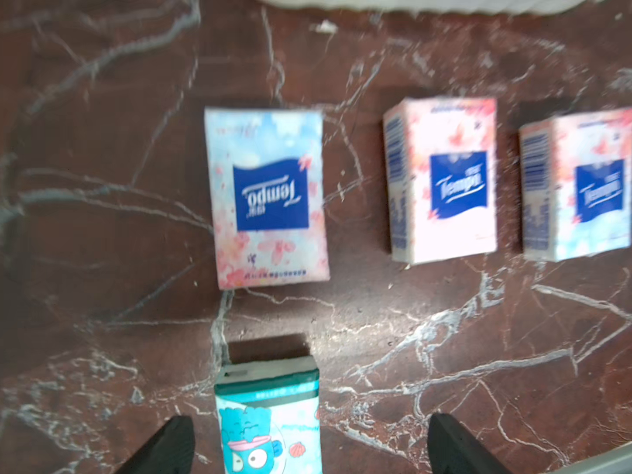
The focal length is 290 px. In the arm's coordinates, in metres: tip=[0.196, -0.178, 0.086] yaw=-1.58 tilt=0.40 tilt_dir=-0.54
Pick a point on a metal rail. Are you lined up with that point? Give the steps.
Metal rail: pixel (626, 471)
Spot straight below the gripper: (282, 335)
Error right in the picture ≈ 0.276 m
Error up in the picture ≈ -0.127 m
Picture right, in the arm's axes = (cos(yaw), sin(yaw)) = (cos(-1.58), sin(-1.58)) = (-0.009, -1.000)
Picture up, in the arm's axes = (-sin(yaw), cos(yaw)) = (1.000, -0.009)
Move = error right × picture right + error up × picture up = 0.276 × (-0.009, -1.000) + (-0.127) × (1.000, -0.009) = (-0.129, -0.275) m
Goal = tip + move = (0.196, -0.178) + (-0.129, -0.275) = (0.067, -0.453) m
Length of the move = √((-0.129)² + (-0.275)²) = 0.304 m
Lined up (within 0.02 m)? 0.304 ≥ 0.02, so no
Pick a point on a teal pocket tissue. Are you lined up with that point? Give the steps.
Teal pocket tissue: pixel (270, 448)
Spot straight below the gripper: (282, 335)
Error right in the picture ≈ -0.011 m
Error up in the picture ≈ -0.044 m
Picture right, in the arm's axes = (cos(yaw), sin(yaw)) = (cos(-1.58), sin(-1.58)) = (-0.009, -1.000)
Picture up, in the arm's axes = (-sin(yaw), cos(yaw)) = (1.000, -0.009)
Move = error right × picture right + error up × picture up = -0.011 × (-0.009, -1.000) + (-0.044) × (1.000, -0.009) = (-0.044, 0.011) m
Goal = tip + move = (0.196, -0.178) + (-0.044, 0.011) = (0.152, -0.167) m
Length of the move = √((-0.044)² + 0.011²) = 0.045 m
Lined up (within 0.02 m)? 0.045 ≥ 0.02, so no
